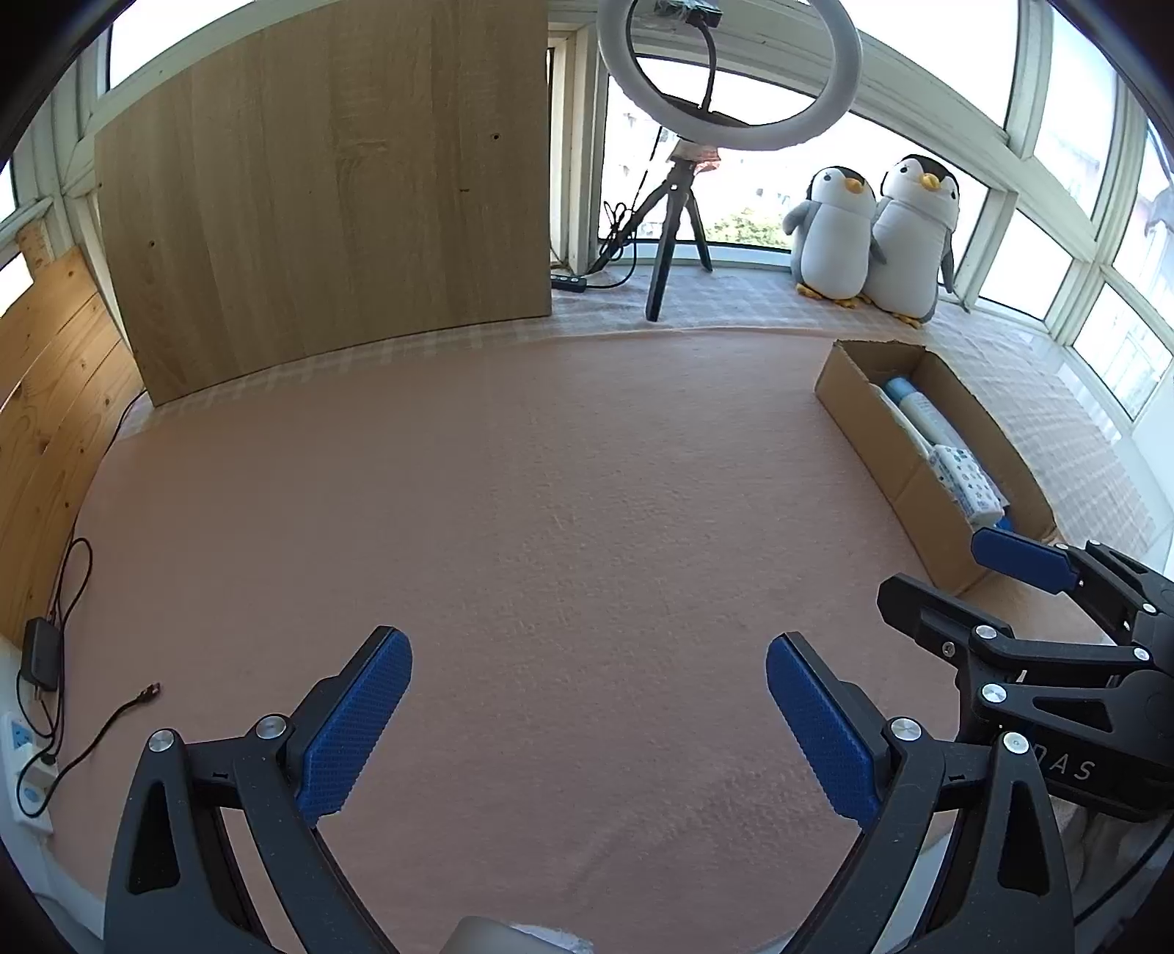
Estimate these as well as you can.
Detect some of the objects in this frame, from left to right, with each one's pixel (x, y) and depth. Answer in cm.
black tripod: [676, 187], 41.7 cm
penguin plush toy: [833, 242], 49.8 cm
penguin plush toy: [915, 224], 46.0 cm
brown cardboard box: [938, 530], 27.7 cm

